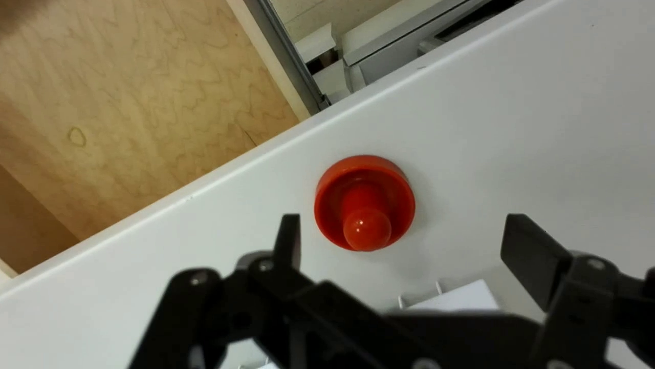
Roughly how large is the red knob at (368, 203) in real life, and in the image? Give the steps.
Physical size: about 7.3 cm
Opposite edges: (314, 203), (414, 203)
Apparent size = 414 - 314 = 100 px
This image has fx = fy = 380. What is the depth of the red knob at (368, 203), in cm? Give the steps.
Distance = focal length * physical size / apparent size = 380 * 7.3 / 100 = 27.7 cm
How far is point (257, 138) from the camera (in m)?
0.44
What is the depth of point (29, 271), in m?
0.35
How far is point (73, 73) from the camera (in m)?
0.41
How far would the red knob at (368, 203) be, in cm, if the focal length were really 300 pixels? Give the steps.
Distance = focal length * physical size / apparent size = 300 * 7.3 / 100 = 21.9 cm
